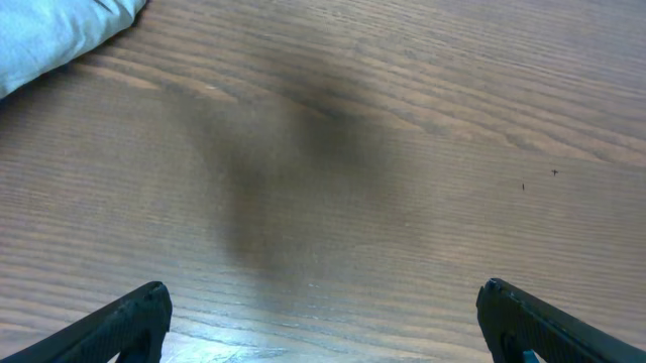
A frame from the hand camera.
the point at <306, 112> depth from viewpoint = 27 centimeters
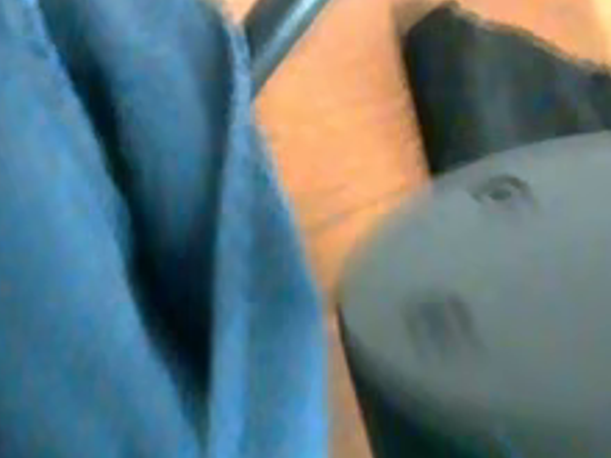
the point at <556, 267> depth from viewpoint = 10 centimeters
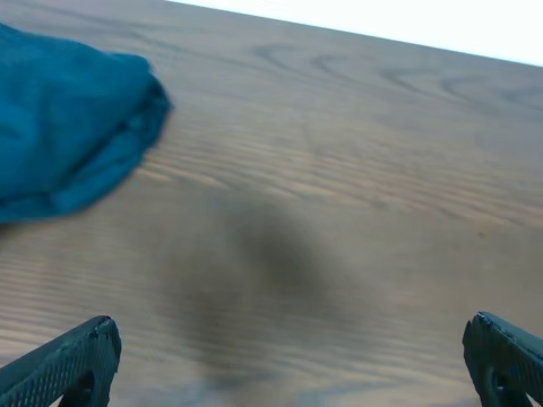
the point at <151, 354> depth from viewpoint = 31 centimeters
